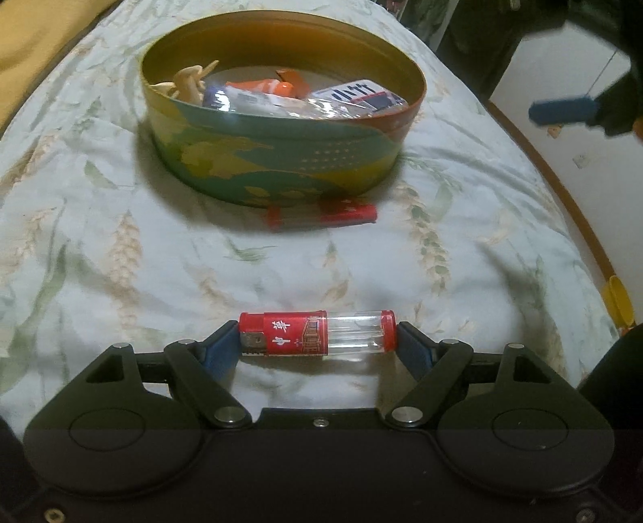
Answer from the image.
Question: Which one is more distant from the lens: the red lighter at (318, 335) or the round tin at (282, 161)?
Answer: Farther: the round tin

Question: If I drew a straight line from the round tin at (282, 161) to the red lighter at (318, 335), how long would it be?
Answer: The distance is about 122 millimetres.

Question: What's the depth to point (233, 304)?
Answer: Its depth is about 186 millimetres.

